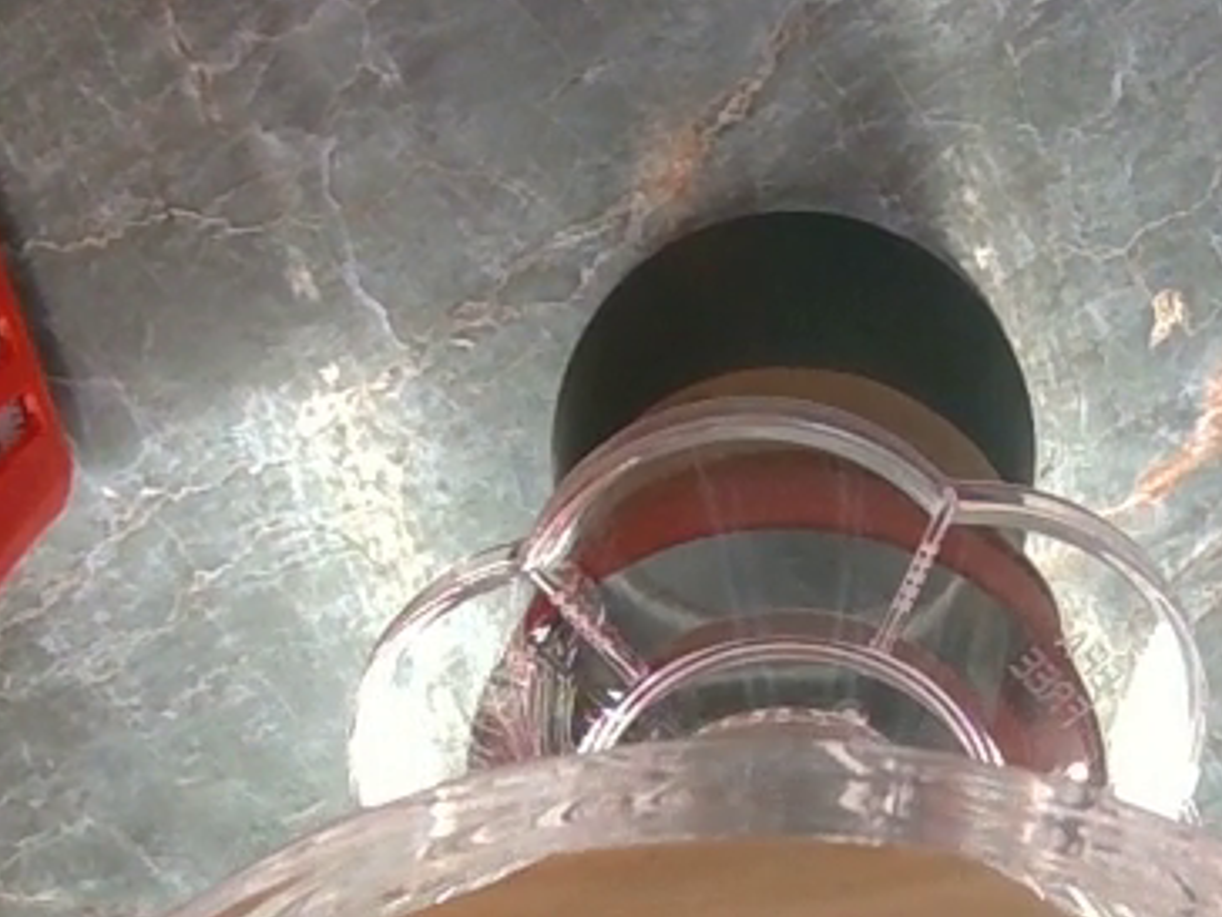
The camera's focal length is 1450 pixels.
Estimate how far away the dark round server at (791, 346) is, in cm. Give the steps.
Actual size ≈ 7.9 cm
Endpoints: (576, 345), (1012, 348)
Apparent size = √((1012 − 576)² + (348 − 345)²) = 436 px
Depth = focal length × actual size ÷ apparent size = 1450 × 7.9 ÷ 436 = 26.3 cm
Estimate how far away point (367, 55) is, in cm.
25.3
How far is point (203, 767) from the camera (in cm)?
31.6
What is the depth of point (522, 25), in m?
0.250
